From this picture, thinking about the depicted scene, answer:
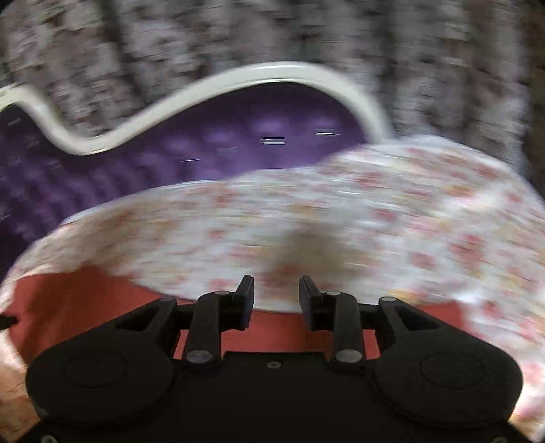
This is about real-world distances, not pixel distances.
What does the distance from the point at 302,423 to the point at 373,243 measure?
28.2cm

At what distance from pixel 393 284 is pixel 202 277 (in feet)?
0.774

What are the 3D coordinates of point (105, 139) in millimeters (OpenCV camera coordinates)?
(-433, -215, 514)

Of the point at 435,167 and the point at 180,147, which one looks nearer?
the point at 435,167

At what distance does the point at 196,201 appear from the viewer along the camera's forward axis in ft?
1.525

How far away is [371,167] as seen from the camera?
41.6 cm

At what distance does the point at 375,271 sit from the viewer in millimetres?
266

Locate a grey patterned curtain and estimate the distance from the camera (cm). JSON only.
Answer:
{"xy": [442, 68], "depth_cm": 35.4}

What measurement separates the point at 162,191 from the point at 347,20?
20.16 inches

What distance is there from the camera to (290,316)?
25.4cm

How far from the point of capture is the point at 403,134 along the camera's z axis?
18.60 inches

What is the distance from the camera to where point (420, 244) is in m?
0.273

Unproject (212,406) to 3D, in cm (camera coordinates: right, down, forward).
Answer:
(-1.3, 3.7, 4.1)

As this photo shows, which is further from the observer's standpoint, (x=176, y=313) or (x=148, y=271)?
(x=148, y=271)

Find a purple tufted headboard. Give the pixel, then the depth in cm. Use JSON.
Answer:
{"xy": [204, 150], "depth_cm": 47.6}

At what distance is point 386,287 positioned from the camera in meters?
0.249

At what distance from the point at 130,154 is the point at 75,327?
39.6 cm

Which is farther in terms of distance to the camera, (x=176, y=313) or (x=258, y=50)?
(x=258, y=50)

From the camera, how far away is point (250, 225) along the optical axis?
14.86 inches
